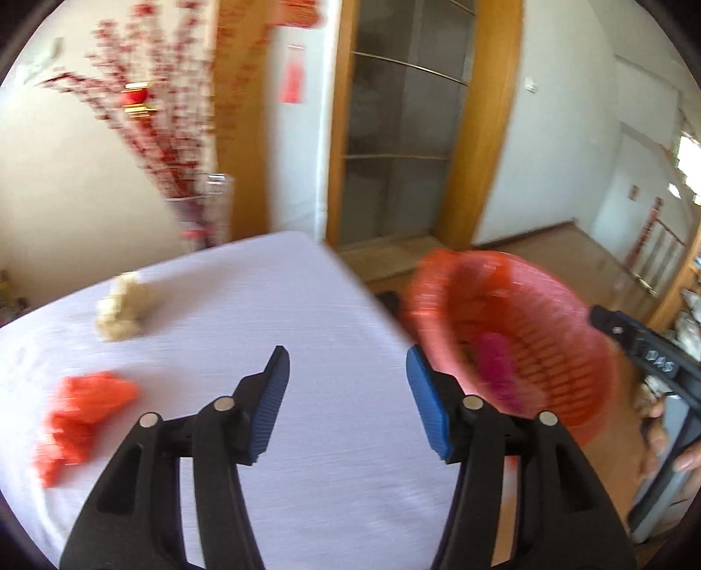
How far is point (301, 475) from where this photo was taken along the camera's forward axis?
140 millimetres

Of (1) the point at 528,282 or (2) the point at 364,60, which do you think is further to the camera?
(2) the point at 364,60

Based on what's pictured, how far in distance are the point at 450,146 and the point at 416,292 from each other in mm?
1511

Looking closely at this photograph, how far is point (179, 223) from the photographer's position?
41.8 cm

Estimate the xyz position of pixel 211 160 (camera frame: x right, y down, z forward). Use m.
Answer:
(-0.392, -0.358, 0.636)

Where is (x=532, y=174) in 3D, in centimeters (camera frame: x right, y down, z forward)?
(134.6, -81.8, 150.2)

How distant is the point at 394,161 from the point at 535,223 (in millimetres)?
1614

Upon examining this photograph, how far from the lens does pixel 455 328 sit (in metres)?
0.40

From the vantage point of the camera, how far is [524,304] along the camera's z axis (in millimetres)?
363

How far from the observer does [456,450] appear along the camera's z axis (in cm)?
6.3

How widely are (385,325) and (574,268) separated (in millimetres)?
2557

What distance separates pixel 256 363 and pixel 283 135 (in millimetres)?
741

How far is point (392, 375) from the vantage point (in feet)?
0.68

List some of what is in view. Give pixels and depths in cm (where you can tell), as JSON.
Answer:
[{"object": "pink bag", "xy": [495, 364], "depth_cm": 34.0}, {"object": "white-clothed table", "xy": [307, 439], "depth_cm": 16.1}, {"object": "red-lined trash basket", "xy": [582, 386]}, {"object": "crumpled red plastic bag", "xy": [83, 412]}, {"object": "crumpled beige paper wad", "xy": [123, 307], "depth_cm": 19.1}]

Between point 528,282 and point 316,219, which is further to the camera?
point 316,219

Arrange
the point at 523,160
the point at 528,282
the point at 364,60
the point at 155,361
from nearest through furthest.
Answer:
the point at 155,361 → the point at 528,282 → the point at 364,60 → the point at 523,160

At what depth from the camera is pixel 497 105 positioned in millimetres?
1032

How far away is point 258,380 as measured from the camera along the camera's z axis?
88mm
